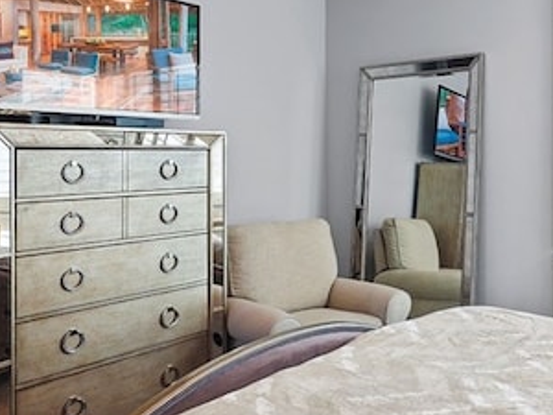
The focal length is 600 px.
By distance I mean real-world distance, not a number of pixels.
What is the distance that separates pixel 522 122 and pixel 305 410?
2.44m

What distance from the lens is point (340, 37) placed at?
424cm

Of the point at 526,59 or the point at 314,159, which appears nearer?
the point at 526,59

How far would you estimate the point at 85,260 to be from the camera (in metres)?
2.77

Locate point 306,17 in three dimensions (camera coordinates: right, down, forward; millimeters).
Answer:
(225, -1344, 4226)

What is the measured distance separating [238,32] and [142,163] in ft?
4.30

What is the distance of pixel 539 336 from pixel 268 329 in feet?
4.72

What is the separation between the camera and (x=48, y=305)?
2.67m

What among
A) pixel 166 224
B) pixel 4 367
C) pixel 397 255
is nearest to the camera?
pixel 4 367

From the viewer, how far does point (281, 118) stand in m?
4.08

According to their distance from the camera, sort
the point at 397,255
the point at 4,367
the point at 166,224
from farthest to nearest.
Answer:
the point at 397,255, the point at 166,224, the point at 4,367

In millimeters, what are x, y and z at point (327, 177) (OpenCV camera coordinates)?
(382, -216, 4372)

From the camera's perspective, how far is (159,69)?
317cm

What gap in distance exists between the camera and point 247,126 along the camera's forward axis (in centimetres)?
389

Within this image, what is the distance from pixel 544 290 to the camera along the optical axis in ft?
10.4

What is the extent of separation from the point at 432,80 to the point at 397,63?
298 mm

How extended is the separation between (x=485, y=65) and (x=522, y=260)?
1168 millimetres

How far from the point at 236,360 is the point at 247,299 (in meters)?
1.63

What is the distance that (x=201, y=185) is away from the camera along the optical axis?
3.16 meters

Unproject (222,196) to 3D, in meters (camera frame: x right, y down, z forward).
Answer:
(-0.26, -0.06, 3.24)

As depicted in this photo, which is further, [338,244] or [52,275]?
[338,244]

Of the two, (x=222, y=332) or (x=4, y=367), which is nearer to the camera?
(x=4, y=367)

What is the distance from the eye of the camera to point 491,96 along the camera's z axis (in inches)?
132
